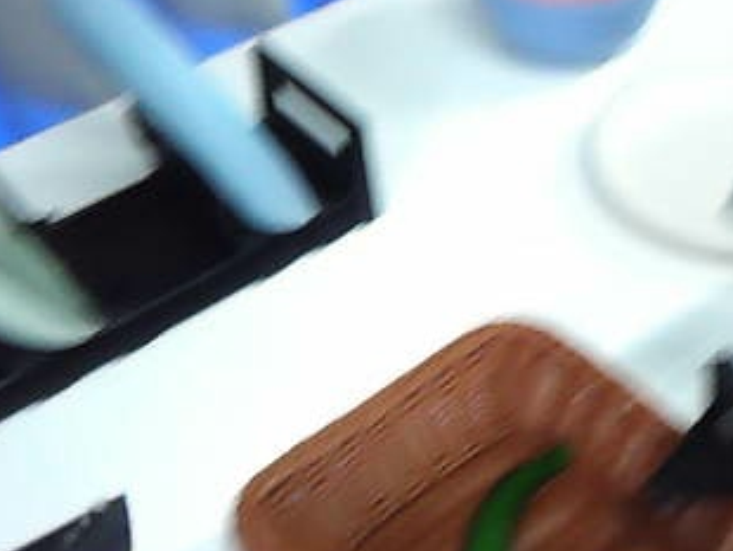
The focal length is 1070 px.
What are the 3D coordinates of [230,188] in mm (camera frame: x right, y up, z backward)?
(-76, 49, -627)

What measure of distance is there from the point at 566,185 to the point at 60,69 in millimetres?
381

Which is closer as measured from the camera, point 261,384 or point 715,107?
point 261,384

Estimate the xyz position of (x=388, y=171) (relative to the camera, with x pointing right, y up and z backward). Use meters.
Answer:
(0.016, 0.073, -0.755)

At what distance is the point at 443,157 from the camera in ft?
2.504

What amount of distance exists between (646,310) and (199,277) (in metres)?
0.272

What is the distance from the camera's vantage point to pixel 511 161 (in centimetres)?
75.3

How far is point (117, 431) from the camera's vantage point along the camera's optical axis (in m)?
0.616

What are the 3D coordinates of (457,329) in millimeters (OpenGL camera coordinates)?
(55, -33, -646)

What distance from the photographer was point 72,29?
58.5 cm

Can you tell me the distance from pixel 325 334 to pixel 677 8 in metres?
0.439

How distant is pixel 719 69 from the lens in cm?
78.6

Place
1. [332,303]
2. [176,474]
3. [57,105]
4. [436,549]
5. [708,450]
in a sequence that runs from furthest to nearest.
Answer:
[57,105] > [332,303] > [176,474] > [436,549] > [708,450]

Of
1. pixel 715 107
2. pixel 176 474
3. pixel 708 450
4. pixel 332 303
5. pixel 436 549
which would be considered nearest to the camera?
pixel 708 450

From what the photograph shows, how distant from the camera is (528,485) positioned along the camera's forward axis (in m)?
0.534

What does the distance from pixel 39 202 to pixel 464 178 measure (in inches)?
11.30

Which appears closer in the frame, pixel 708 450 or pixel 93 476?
pixel 708 450

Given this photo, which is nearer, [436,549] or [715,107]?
[436,549]

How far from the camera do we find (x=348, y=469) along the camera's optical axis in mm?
524

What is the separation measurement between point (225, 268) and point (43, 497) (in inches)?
6.66

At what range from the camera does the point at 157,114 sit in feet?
1.921

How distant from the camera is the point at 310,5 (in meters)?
0.927

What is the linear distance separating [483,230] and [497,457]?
19.2 cm
